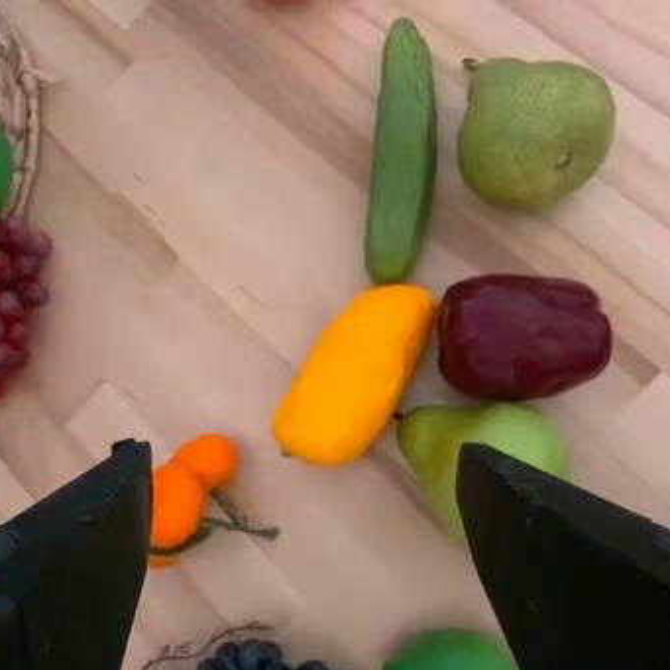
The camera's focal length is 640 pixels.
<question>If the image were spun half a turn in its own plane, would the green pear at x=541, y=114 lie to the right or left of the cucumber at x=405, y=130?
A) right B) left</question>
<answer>B)</answer>
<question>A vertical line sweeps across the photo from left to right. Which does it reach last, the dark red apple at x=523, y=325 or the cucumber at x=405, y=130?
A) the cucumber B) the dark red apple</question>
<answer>B)</answer>
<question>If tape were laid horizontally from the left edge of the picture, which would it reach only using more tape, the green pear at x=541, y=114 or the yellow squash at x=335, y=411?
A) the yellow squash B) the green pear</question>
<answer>B)</answer>
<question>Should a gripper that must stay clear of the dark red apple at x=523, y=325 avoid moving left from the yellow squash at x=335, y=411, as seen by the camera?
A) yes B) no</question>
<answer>B)</answer>
